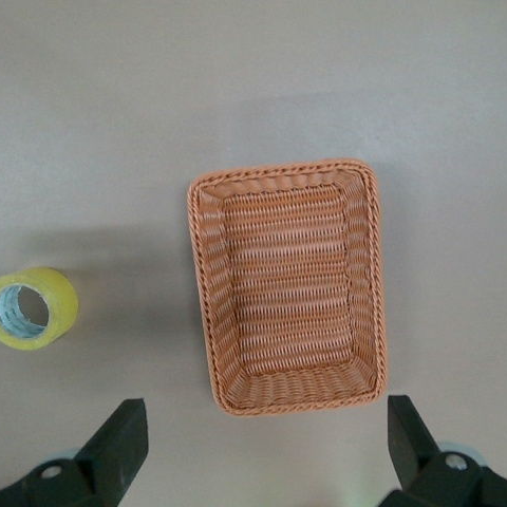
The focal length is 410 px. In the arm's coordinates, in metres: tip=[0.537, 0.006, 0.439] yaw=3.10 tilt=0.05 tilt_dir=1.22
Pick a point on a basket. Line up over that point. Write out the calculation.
Basket: at (286, 235)
Spot straight below the gripper: (288, 247)
Error right in the image ≈ -0.003 m
Error up in the image ≈ 0.019 m
Image right, in the arm's axes = (cos(yaw), sin(yaw)) = (cos(3.10), sin(3.10)) = (-0.999, 0.042)
Image up, in the arm's axes = (-sin(yaw), cos(yaw)) = (-0.042, -0.999)
Move = error right × image right + error up × image up = -0.003 × (-0.999, 0.042) + 0.019 × (-0.042, -0.999) = (0.002, -0.019) m
Goal = tip + move = (0.537, 0.006) + (0.002, -0.019) = (0.539, -0.013) m
Length of the move = √(0.002² + (-0.019)²) = 0.019 m
Already lined up (within 0.02 m)? 0.019 < 0.02, so yes
